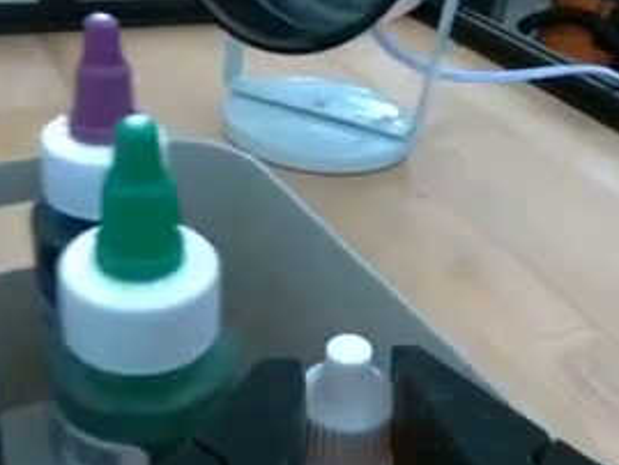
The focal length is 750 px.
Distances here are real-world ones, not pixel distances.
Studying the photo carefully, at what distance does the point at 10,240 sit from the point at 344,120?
0.243 meters

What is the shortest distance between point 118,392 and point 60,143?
2.39 inches

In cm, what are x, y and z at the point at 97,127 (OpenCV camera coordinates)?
(-4.4, -2.2, 15.4)

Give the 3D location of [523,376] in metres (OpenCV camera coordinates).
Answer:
(0.074, 0.050, 0.263)

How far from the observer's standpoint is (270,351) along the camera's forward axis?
200 mm

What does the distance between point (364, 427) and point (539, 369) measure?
0.187 metres

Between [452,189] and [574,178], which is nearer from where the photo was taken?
[452,189]

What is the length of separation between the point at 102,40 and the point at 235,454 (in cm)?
10.3

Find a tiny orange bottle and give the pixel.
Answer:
(339, 463)

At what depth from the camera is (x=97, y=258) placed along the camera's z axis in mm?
121

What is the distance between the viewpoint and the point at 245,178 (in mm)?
192

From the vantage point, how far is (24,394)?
0.211 metres

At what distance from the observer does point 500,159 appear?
413 mm

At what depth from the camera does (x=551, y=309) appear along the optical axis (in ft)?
0.982

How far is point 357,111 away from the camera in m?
0.410

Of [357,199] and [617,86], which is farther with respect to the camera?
[617,86]

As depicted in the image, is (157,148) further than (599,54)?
No

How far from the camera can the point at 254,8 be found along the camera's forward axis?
1.062ft
